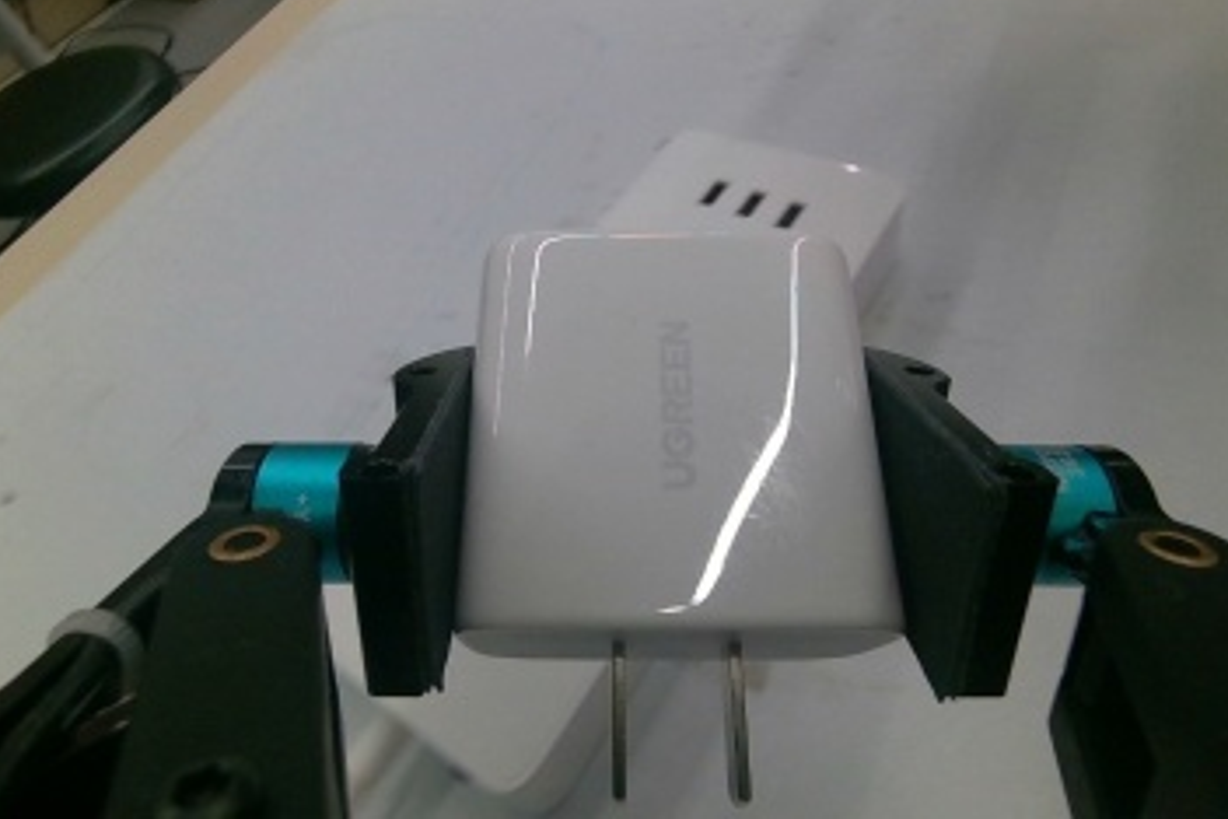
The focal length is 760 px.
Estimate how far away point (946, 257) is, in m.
0.261
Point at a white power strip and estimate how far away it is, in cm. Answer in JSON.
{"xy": [516, 722], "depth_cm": 17.0}
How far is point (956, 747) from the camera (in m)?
0.177
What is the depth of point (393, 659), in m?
0.078
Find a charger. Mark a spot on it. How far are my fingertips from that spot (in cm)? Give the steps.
Where the fingertips would meet: pixel (660, 449), depth ~ 11.4 cm
Charger: pixel (673, 530), depth ~ 8.5 cm
Ahead = object depth - fingertip depth = 8.5 - 11.4 = -2.9 cm
Right of the fingertips ~ -0.1 cm
Down from the fingertips ~ 0.7 cm
Distance = sqrt(ahead**2 + right**2 + down**2) = sqrt((-2.9)**2 + (-0.1)**2 + 0.7**2) = 3.0 cm
